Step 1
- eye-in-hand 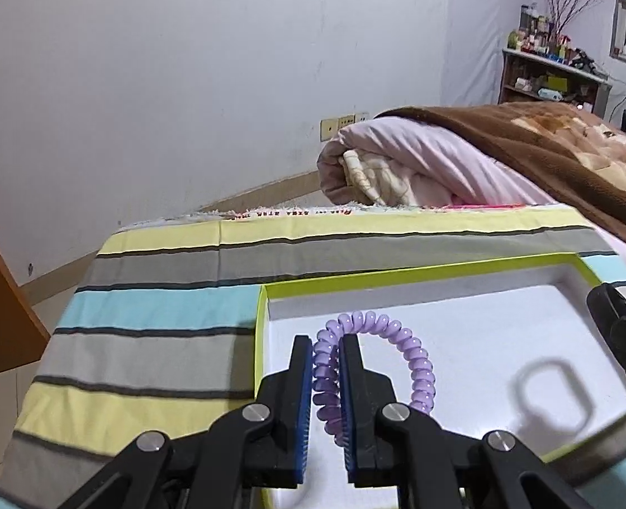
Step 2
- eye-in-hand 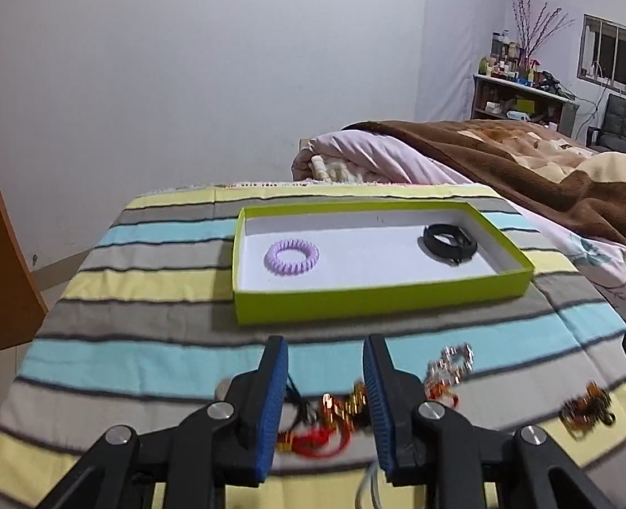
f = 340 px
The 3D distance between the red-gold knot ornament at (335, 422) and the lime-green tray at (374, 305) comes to 104 millimetres.
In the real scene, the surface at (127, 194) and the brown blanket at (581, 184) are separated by 1431 millimetres, point to point.
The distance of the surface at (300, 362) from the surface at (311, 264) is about 111 millimetres.
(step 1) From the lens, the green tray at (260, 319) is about 208 millimetres away.
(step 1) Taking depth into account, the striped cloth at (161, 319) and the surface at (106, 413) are 88 millimetres apart.
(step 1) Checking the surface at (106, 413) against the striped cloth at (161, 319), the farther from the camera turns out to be the striped cloth at (161, 319).
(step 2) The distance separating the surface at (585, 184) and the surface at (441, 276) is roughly 606 millimetres.
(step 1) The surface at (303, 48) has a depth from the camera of 1095 millimetres.
